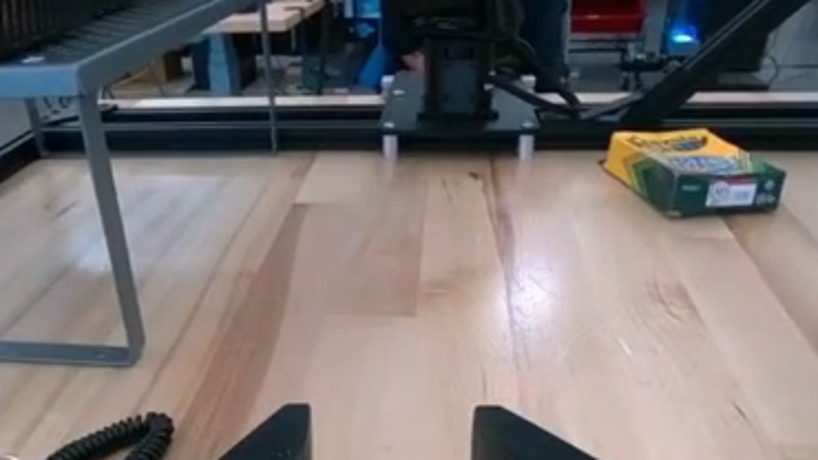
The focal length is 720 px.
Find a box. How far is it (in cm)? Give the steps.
Pixel: (686, 169)
Edge pixels: (611, 173), (783, 173)
Size in the image = 783 - 611 = 172 px
Physical size ≈ 10.7 cm
Depth = focal length * physical size / size in the image = 720 * 10.7 / 172 = 44.8 cm
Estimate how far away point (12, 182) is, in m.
0.578
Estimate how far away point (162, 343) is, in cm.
35.4
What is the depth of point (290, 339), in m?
0.350
